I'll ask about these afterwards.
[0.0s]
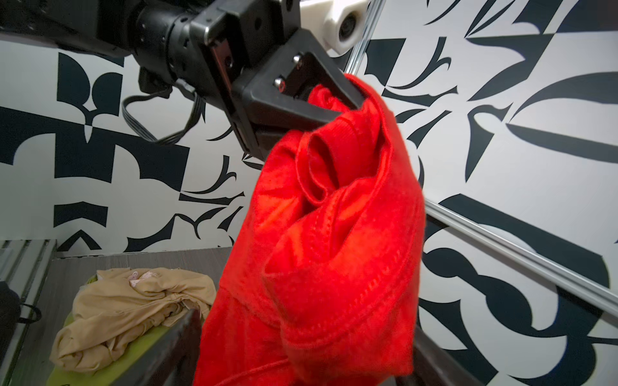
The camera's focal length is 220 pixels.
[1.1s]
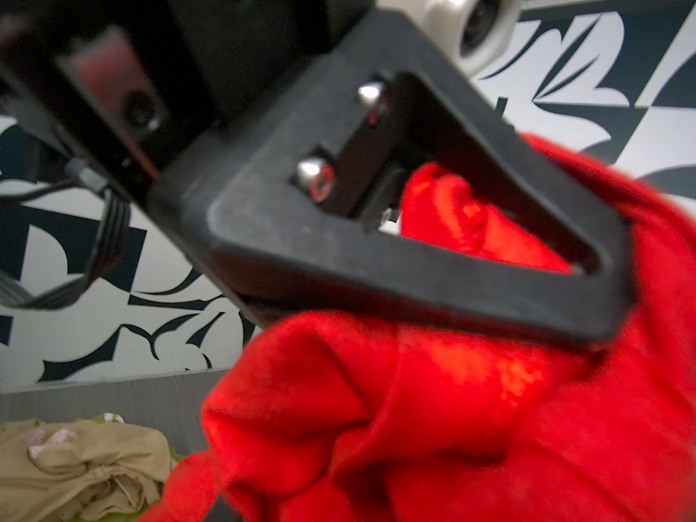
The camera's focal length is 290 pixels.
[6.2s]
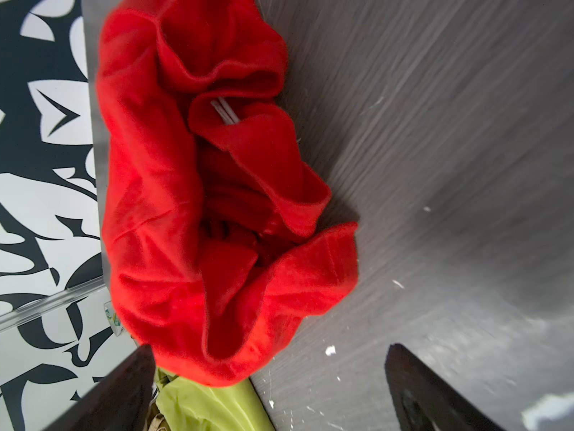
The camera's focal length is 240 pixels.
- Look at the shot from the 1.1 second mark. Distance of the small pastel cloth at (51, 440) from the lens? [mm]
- 330 mm.
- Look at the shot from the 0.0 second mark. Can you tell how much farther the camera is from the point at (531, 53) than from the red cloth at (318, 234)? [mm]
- 364 mm.
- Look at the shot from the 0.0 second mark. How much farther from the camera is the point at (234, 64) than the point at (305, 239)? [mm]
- 46 mm.
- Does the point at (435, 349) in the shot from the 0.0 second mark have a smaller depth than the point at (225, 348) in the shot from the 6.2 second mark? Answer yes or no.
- Yes.
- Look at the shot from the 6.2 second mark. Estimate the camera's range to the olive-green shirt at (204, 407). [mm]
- 311 mm.
